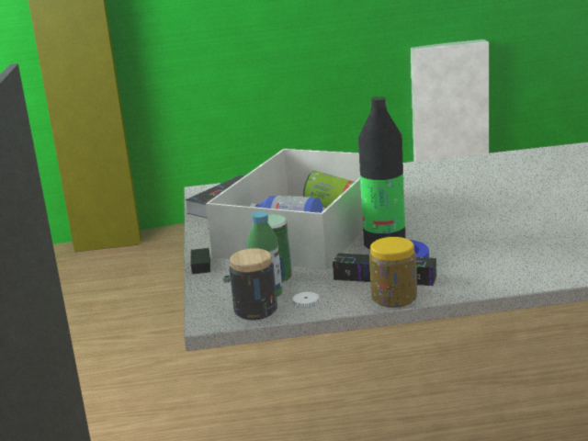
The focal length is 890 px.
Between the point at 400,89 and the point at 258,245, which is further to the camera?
the point at 400,89

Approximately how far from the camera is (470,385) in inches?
114.95

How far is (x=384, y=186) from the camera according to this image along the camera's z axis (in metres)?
1.779

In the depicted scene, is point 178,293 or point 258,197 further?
point 178,293

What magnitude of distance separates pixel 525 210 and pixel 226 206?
26.41 inches

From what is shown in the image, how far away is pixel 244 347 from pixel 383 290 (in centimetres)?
175.1

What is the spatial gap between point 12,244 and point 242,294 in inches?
23.81

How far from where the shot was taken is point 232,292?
1.594 meters

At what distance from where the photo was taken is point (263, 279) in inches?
61.65

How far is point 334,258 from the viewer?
1722mm

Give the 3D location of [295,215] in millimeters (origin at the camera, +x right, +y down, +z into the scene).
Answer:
(3, -10, 1751)

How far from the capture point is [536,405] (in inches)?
109.64

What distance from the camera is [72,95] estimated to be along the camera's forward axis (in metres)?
3.982

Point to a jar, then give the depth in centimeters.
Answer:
(253, 284), 156.3 centimeters

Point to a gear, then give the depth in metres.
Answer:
(306,299), 1.631 metres

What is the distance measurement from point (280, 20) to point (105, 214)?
124.7 cm

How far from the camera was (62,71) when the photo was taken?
3940 millimetres

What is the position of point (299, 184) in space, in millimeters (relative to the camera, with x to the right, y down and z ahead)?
(14, -88, 2160)
